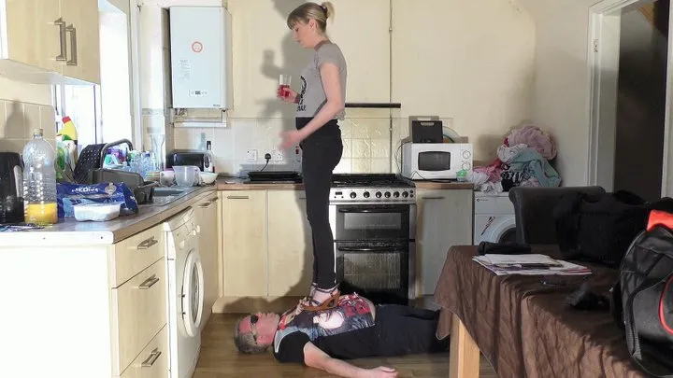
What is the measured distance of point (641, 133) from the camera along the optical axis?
387 centimetres

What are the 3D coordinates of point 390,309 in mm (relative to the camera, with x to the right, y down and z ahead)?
(289, 647, 2912)

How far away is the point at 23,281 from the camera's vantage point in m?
1.57

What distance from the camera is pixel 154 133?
12.7ft

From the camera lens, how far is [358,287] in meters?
3.61

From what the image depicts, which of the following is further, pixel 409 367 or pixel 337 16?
pixel 337 16

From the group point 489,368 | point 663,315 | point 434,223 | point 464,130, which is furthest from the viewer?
point 464,130

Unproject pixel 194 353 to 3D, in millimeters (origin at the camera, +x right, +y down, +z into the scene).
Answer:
(-699, 812, 2676)

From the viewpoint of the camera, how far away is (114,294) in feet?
5.27

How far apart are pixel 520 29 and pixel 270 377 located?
130 inches

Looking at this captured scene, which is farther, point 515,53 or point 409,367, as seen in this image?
point 515,53

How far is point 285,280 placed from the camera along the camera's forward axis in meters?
3.73

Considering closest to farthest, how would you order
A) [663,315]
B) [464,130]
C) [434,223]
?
[663,315] → [434,223] → [464,130]

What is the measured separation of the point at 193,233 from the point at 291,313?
28.4 inches

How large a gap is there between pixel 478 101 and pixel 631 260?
11.6 feet

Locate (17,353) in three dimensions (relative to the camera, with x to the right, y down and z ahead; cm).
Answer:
(-93, 48, 158)

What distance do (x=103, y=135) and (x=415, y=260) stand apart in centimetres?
225

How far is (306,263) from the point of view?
12.3 ft

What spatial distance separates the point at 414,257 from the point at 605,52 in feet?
5.96

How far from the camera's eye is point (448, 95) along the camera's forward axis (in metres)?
4.36

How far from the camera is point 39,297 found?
5.17ft

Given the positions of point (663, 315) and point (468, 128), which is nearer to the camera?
point (663, 315)

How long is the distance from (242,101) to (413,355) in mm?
2340
